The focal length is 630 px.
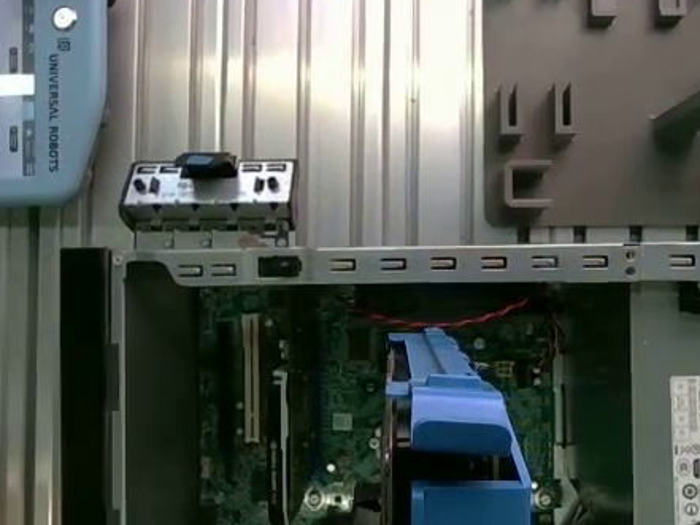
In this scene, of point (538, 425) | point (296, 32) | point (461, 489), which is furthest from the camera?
point (296, 32)

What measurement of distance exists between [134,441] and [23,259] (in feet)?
0.780

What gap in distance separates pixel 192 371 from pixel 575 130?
0.304 m

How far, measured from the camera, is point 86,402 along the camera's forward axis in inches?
11.48

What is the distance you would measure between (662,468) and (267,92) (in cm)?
35.1

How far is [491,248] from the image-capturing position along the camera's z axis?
0.270 metres

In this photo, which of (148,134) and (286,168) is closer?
(286,168)

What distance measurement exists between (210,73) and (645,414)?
369 mm

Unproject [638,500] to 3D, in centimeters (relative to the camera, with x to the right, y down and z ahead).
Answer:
(13.2, 10.9, 27.6)

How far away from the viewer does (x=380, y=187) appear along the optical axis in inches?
17.75

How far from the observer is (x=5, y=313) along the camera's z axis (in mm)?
486

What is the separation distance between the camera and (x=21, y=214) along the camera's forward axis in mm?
483

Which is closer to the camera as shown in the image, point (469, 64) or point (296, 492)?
point (296, 492)

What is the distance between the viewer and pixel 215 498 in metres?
0.444

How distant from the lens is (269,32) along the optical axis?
0.462 metres

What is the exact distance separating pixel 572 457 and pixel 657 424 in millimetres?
140

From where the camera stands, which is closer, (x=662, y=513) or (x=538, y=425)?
(x=662, y=513)

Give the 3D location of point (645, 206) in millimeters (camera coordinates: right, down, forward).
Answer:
(207, -39, 422)

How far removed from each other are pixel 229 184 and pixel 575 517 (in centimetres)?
31.9

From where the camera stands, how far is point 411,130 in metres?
0.450

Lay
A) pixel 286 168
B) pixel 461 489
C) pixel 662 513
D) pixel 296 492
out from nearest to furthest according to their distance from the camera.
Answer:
pixel 461 489, pixel 662 513, pixel 286 168, pixel 296 492

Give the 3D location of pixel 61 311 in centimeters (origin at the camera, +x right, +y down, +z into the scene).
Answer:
(-12.9, 2.2, 29.2)

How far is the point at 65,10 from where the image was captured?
1.427 ft
